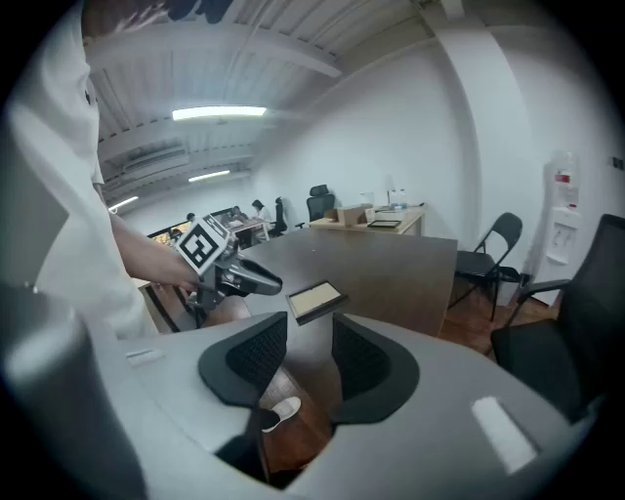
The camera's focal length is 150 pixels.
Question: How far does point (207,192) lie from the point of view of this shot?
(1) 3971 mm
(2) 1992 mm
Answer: 1

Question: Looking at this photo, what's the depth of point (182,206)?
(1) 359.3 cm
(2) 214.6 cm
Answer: 1

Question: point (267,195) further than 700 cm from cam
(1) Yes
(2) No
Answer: 2

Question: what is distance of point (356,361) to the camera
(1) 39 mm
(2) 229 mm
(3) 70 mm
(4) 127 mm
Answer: 3

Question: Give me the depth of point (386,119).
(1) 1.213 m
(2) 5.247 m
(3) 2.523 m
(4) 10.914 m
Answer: 1

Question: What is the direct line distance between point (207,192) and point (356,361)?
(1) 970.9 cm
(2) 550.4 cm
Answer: 2

